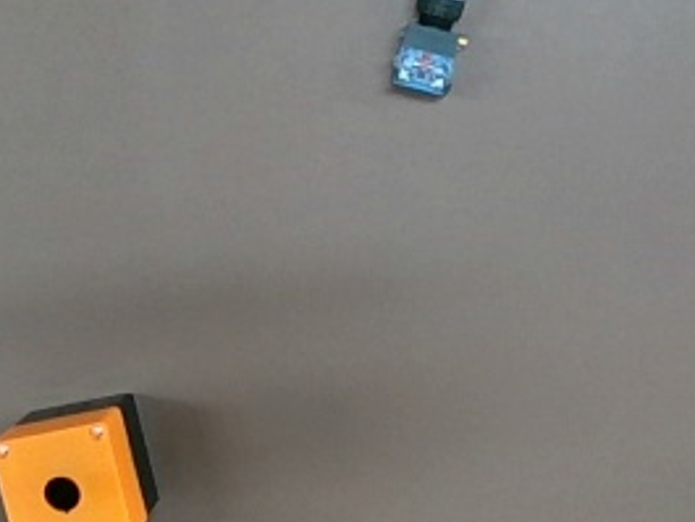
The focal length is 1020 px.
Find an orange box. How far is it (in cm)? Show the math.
Position in the image: (74, 468)
Edges: (1, 496), (150, 463)
Size in pixels = √((150 − 1)² + (496 − 463)²) = 153 px
Physical size ≈ 8.9 cm
Distance from the camera = focal length × physical size ÷ size in pixels = 1020 × 8.9 ÷ 153 = 59.3 cm
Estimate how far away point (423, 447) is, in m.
0.677
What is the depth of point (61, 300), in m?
0.657
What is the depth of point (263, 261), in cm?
65.7
